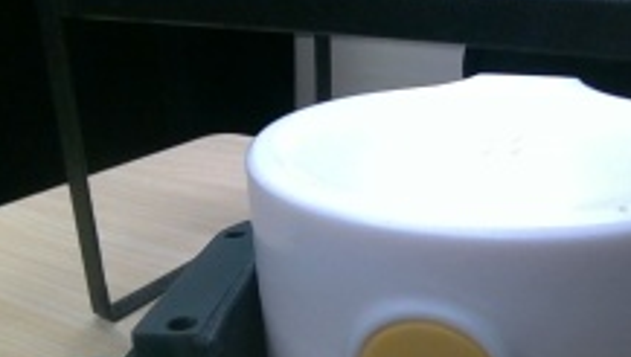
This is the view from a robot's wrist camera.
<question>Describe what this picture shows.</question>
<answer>A white, rounded, open-topped object with a yellow circle on its front stands close to the camera beside a dark plastic part, with a light wooden table and a dark metal frame behind it.</answer>
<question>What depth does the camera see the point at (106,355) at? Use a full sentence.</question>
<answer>The point at (106,355) is at a depth of 37.1 cm.</answer>
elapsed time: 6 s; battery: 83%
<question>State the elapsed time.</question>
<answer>6 s</answer>
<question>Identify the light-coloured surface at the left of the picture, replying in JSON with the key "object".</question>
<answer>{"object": "wooden tabletop"}</answer>
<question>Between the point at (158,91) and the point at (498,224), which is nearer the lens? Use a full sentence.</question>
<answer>Out of the point at (498,224) and the point at (158,91), closest to the camera is the point at (498,224).</answer>
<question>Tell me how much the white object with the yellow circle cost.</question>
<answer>Can't tell from the photo.</answer>
